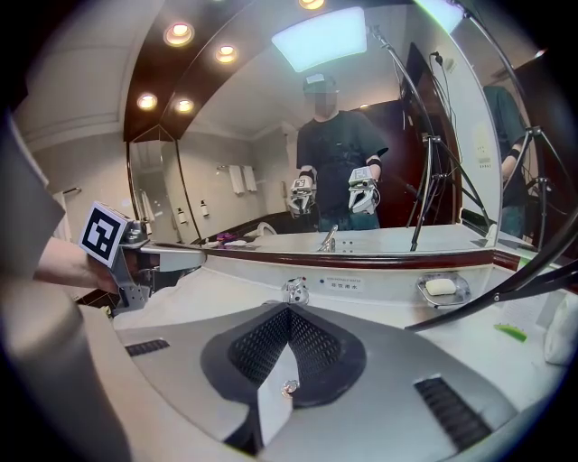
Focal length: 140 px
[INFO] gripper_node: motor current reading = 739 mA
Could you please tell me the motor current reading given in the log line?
739 mA

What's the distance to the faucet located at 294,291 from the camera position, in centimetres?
25.7

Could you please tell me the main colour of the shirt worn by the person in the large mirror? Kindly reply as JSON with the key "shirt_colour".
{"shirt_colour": "black"}

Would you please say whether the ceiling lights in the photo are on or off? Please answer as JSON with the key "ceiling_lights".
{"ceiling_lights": "on"}

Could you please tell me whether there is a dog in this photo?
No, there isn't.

